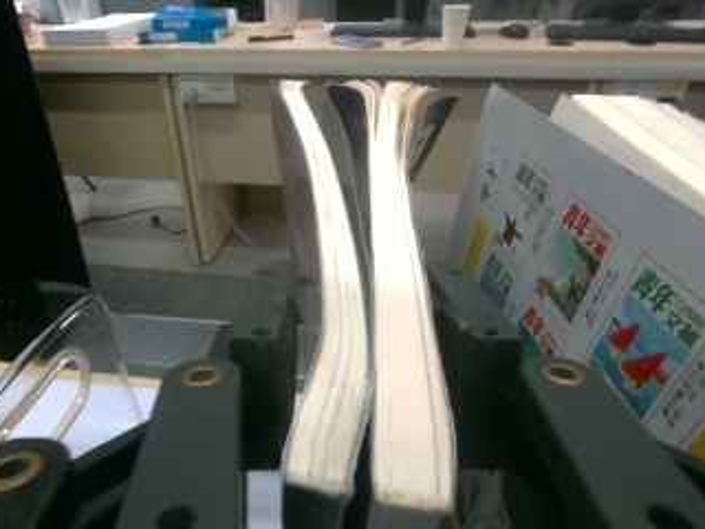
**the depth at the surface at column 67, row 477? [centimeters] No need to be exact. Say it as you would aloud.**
five centimetres

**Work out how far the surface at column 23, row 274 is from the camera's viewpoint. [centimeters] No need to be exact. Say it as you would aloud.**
one hundred thirty-two centimetres

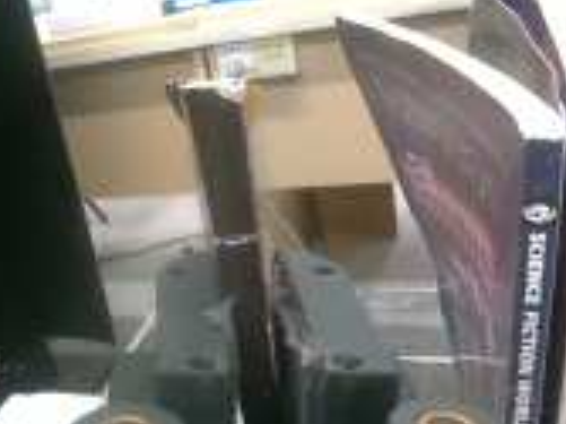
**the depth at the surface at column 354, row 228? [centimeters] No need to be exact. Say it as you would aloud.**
two hundred eleven centimetres

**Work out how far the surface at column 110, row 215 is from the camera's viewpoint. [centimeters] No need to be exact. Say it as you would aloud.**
two hundred sixty-one centimetres

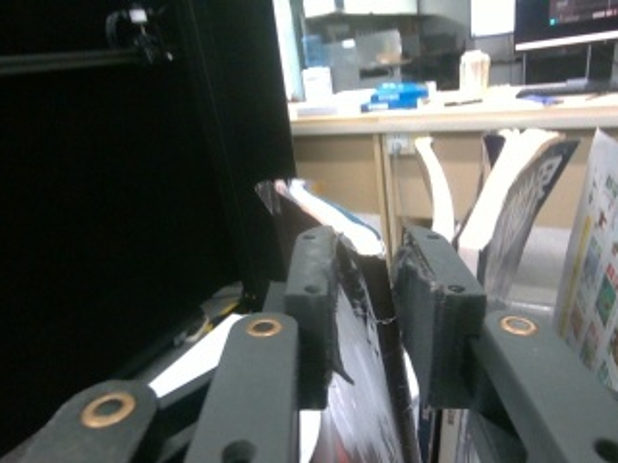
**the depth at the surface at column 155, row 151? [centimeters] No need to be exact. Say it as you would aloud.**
one hundred forty centimetres

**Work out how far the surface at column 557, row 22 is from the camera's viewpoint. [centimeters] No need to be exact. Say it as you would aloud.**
one hundred fifty centimetres

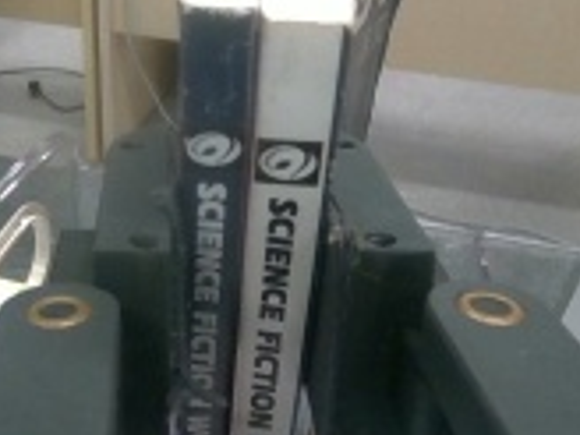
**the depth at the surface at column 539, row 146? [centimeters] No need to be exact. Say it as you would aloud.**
two hundred four centimetres

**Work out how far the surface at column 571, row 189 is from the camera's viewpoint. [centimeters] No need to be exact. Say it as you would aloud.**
one hundred eighty-eight centimetres

